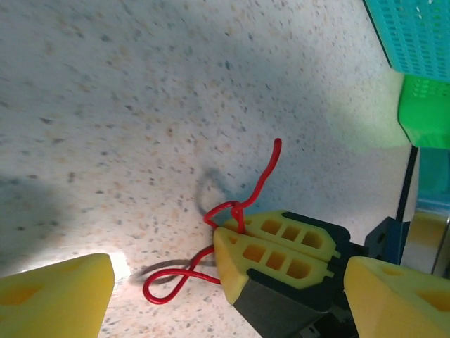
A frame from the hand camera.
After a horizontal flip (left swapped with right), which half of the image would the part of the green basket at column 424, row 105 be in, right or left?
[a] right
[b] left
b
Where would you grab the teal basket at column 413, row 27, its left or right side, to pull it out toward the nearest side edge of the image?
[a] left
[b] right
b
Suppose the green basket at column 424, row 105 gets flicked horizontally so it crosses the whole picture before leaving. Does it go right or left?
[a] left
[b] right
a
